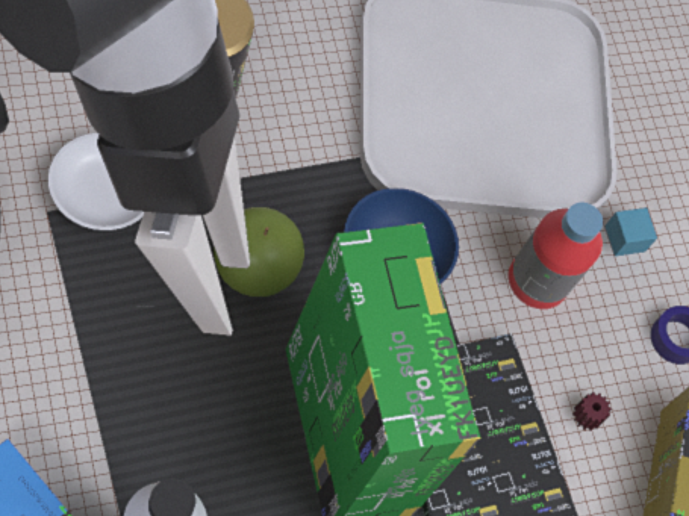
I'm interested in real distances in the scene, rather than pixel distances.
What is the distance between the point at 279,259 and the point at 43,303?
0.192 meters

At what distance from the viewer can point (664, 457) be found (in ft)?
4.078

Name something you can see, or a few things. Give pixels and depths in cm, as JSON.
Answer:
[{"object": "box", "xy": [379, 380], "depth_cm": 101.3}, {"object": "tray", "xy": [485, 99], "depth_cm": 138.3}]

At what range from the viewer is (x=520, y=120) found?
1381 mm

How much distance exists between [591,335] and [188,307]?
1.936 ft

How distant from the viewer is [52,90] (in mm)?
1309

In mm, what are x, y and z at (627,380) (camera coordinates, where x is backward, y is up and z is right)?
(-1299, -104, 239)

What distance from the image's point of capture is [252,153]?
1320mm

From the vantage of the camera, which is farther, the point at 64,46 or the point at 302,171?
the point at 302,171

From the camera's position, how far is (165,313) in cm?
124.2

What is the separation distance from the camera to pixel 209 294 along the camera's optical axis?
775 millimetres

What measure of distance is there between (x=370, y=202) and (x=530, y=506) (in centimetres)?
28.4

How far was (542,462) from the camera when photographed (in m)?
1.234

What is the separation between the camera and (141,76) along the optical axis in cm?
64.2

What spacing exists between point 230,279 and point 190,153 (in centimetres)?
54.3

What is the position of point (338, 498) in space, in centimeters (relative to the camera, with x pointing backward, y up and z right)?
(-114.0, -17.8, -0.4)
